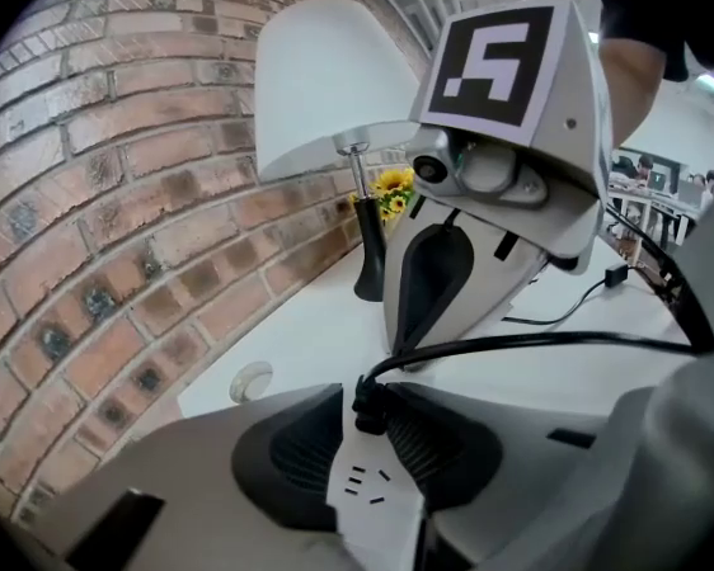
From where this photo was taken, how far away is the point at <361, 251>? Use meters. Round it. Approx. 0.46 m
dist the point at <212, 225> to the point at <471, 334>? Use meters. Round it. Approx. 0.31 m
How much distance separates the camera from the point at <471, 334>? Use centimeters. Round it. Approx. 10 cm
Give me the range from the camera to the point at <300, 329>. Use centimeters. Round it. Approx. 25 cm
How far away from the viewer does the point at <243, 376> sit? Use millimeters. Approx. 205 mm
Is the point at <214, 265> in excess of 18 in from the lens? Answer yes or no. No
